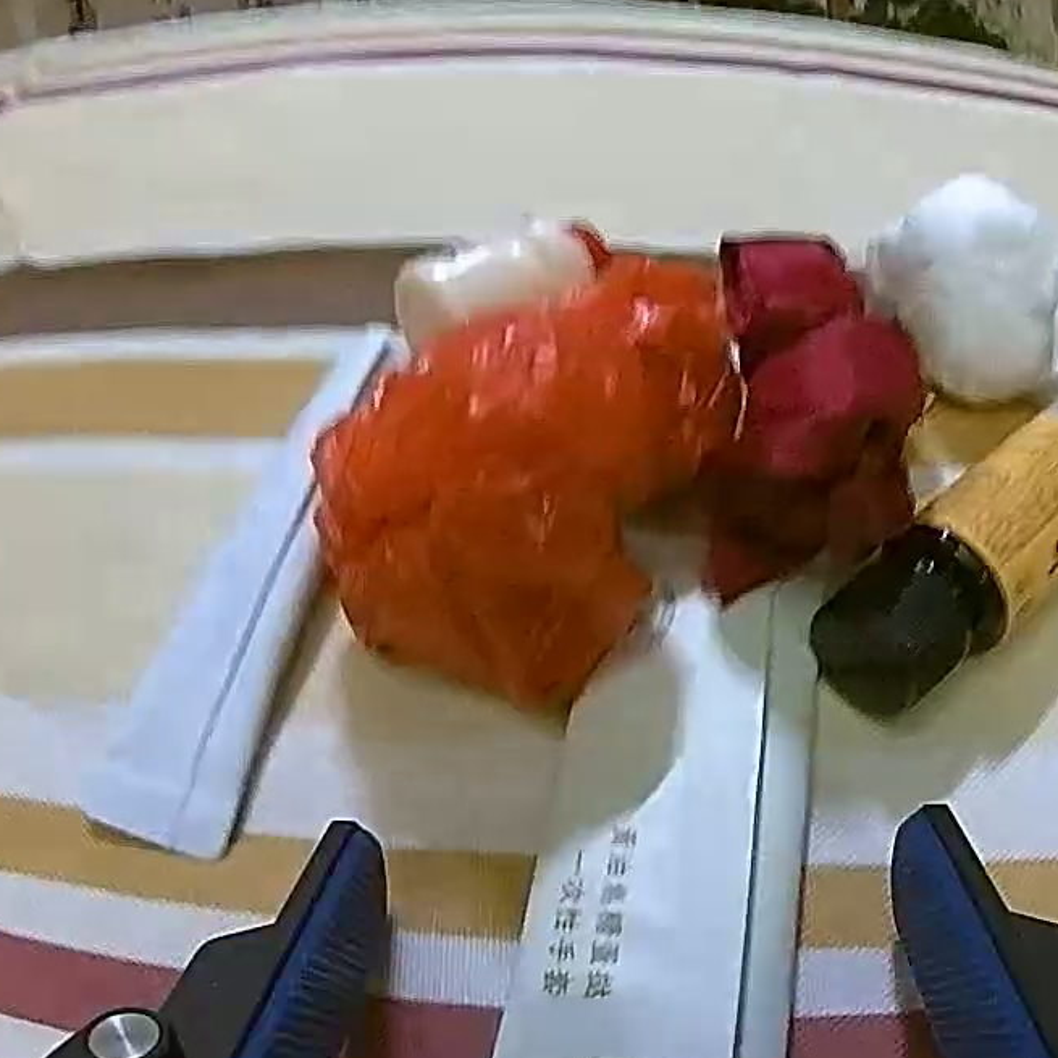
Query: If this photo were printed and then turned round through a half circle, which side would the white wad be on, left or right?
Result: left
Query: If I poke the white wad on its left side, will it slide toward the centre of the photo?
Result: no
Query: If a horizontal line swept up the image from its bottom edge, which would it touch first, the white wad or the black cap at (906, 621)?
Result: the black cap
